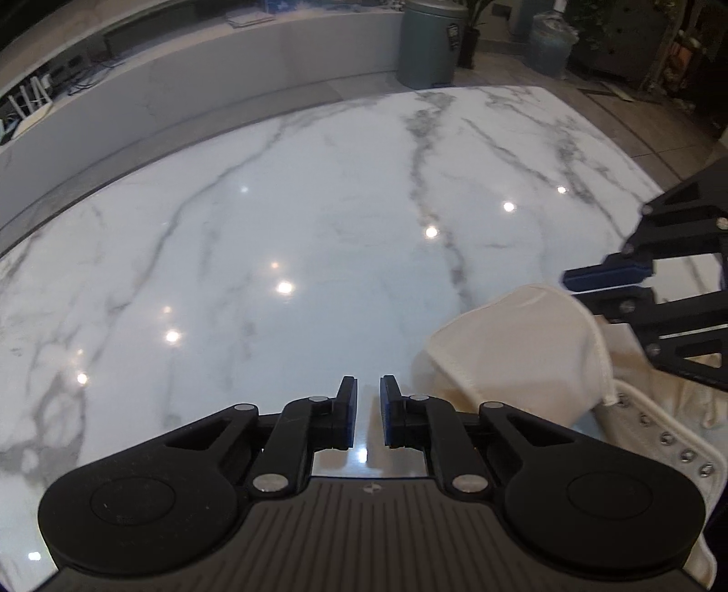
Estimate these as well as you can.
Can you tell how much farther the camera is from the surface at (273, 209) than from the surface at (208, 401) (centimetres)? Tell me briefly. Approximately 7.7 centimeters.
From the camera's point of view, is the surface at (214, 338) more than 15 centimeters away? Yes.
Less than 70 centimeters from the camera: is that where the surface at (176, 160) is? Yes.
Is the surface at (305, 79) nearer the camera than the surface at (322, 325) is? No.
For the log: distance between the surface at (305, 79) and the surface at (208, 401) (centimetres)? Tell me briefly. That's roughly 134.7 centimeters.
If you measured straight from the surface at (439, 226) to the surface at (322, 325) with a ruler, what would you get (centimetres)? Tell me briefly. ~12.2 centimeters
Let me check the distance from the surface at (214, 338) to the surface at (273, 209). [centimetres] Tell me briefly. Estimated: 11.5 centimeters.
